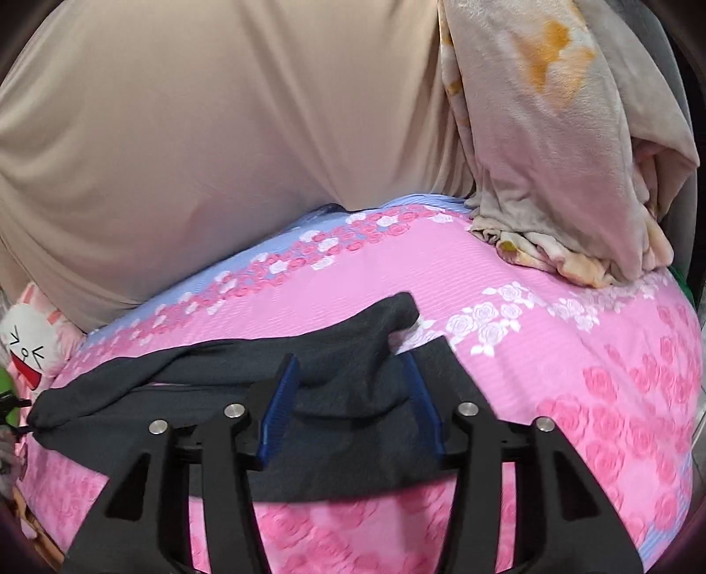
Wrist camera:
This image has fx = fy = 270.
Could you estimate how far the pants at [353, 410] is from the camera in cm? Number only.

17.1

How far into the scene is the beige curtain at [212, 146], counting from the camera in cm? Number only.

37.8

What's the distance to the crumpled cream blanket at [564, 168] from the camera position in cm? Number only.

21.3

